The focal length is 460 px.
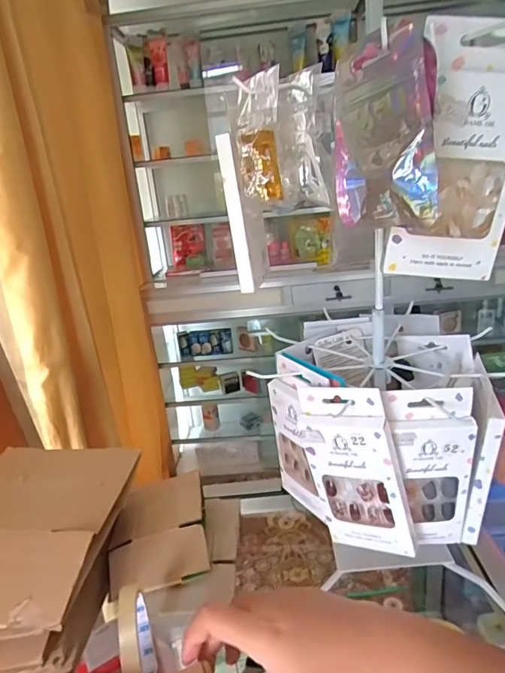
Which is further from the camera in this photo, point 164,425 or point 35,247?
point 164,425

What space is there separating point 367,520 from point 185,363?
68.02 inches

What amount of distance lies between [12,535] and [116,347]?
43.70 inches

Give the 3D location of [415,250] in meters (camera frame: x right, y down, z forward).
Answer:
(0.106, -0.056, 0.300)

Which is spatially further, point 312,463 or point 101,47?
point 101,47

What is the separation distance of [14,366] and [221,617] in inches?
39.04

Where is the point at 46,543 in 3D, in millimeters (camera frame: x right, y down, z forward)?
(-178, 180, 401)

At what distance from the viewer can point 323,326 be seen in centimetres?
47.0

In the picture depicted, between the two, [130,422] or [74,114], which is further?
[130,422]

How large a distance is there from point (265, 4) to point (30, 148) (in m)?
1.136

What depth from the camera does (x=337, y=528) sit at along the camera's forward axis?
1.264 feet

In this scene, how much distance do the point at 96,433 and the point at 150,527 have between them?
2.942ft

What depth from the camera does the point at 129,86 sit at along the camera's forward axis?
1797 millimetres

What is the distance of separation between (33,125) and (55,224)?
0.719 ft

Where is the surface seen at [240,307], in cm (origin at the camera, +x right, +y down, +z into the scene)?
(-4.7, -11.6, 185.9)

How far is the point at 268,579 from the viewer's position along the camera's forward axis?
5.492 feet

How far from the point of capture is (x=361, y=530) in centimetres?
37.3

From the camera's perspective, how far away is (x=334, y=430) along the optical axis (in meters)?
0.344

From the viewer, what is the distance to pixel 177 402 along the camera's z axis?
217.3 centimetres

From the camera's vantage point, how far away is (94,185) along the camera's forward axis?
1.385 meters

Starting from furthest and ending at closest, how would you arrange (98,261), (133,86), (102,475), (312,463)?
(133,86), (98,261), (102,475), (312,463)

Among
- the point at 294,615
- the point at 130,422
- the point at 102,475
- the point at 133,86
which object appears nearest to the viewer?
the point at 294,615

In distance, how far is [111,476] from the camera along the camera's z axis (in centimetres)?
47.1
